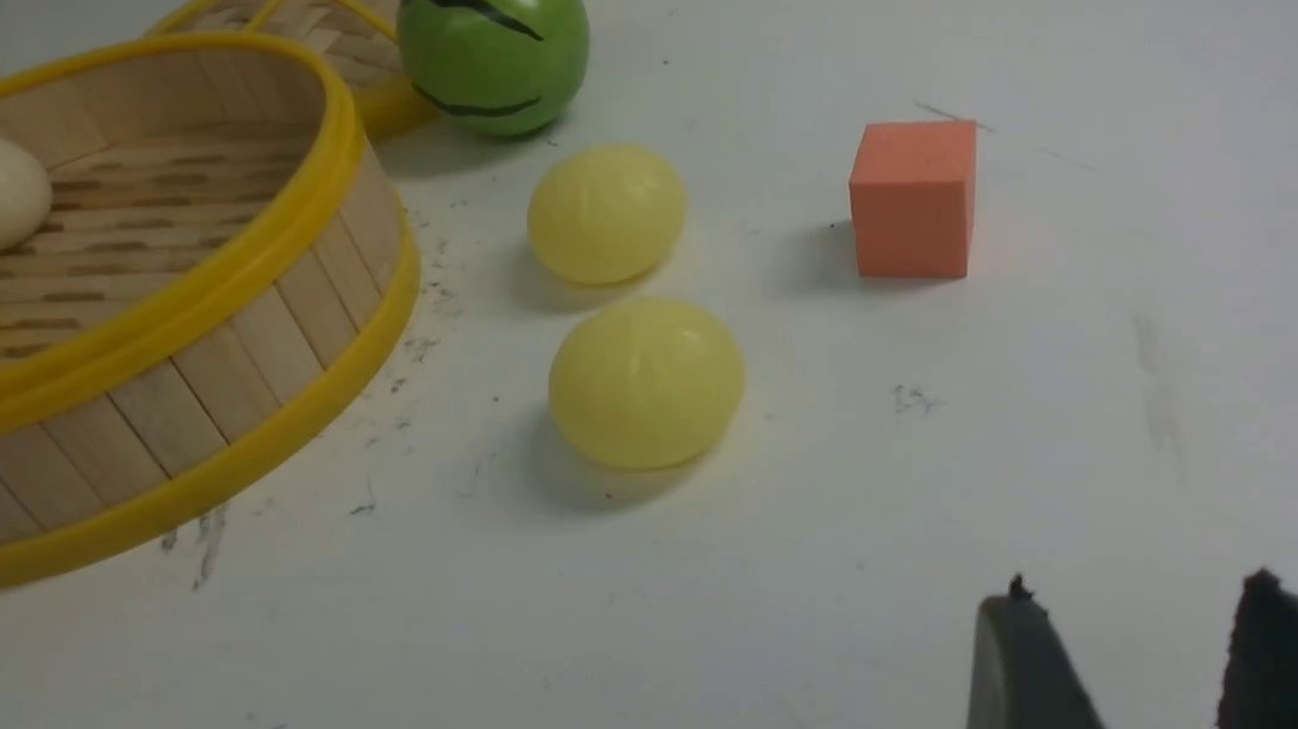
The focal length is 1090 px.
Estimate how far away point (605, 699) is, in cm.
25.5
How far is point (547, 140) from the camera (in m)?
0.449
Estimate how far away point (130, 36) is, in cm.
63.1
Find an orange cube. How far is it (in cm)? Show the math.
Position in the image: (914, 171)
Edges: (913, 123), (913, 277)
Size in pixels = 277 - 123 = 154 px
Physical size ≈ 4.7 cm
Distance = focal length · physical size / size in pixels = 1090 · 4.7 / 154 = 33.3 cm
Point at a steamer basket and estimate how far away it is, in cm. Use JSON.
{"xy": [206, 292], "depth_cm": 30.0}
